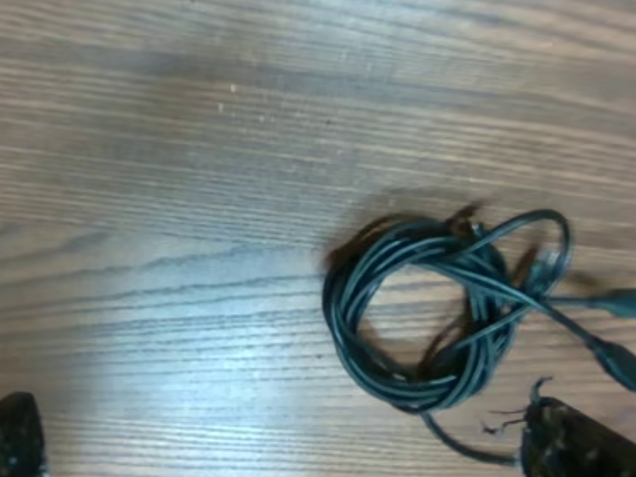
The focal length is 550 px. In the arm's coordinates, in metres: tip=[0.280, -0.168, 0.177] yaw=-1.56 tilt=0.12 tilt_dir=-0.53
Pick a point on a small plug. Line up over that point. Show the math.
Small plug: at (625, 365)
Spot straight below the gripper: (262, 166)
Error right in the picture ≈ 0.210 m
Error up in the picture ≈ -0.117 m
Picture right, in the arm's axes = (cos(yaw), sin(yaw)) = (cos(-1.56), sin(-1.56)) = (0.011, -1.000)
Picture up, in the arm's axes = (-sin(yaw), cos(yaw)) = (1.000, 0.011)
Move = error right × picture right + error up × picture up = 0.210 × (0.011, -1.000) + (-0.117) × (1.000, 0.011) = (-0.115, -0.211) m
Goal = tip + move = (0.280, -0.168) + (-0.115, -0.211) = (0.165, -0.379) m
Length of the move = √((-0.115)² + (-0.211)²) = 0.240 m
Already lined up (within 0.02 m)? 0.240 ≥ 0.02, so no
